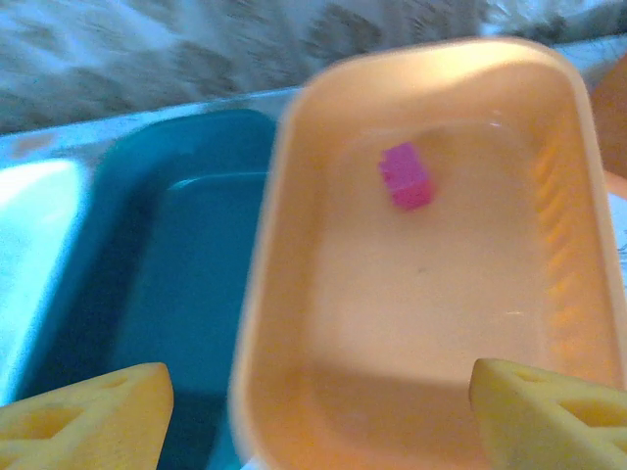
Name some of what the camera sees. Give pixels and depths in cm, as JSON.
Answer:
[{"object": "orange tub", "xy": [257, 323], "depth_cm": 19.5}]

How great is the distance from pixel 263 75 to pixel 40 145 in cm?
31.3

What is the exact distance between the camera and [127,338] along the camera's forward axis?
299mm

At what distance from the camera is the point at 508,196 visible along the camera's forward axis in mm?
239

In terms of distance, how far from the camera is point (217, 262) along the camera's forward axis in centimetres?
30.0

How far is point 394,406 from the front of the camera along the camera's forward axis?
21.5 centimetres

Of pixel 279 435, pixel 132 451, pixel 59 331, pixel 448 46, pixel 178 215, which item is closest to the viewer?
pixel 132 451

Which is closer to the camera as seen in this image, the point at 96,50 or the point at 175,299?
the point at 175,299

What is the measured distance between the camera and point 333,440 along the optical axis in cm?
21.3

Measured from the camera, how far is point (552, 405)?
0.219 ft

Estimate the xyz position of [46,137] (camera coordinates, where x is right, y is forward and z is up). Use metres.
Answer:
(-0.338, 0.473, 0.122)

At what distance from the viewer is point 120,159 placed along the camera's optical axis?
11.84 inches

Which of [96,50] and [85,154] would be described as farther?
[85,154]

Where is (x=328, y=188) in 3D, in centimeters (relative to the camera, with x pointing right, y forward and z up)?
(0.9, 28.0, 3.4)

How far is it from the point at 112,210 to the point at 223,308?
121 millimetres

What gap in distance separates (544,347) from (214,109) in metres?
0.34

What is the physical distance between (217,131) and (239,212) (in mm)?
66

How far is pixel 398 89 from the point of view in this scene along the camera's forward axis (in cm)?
24.8
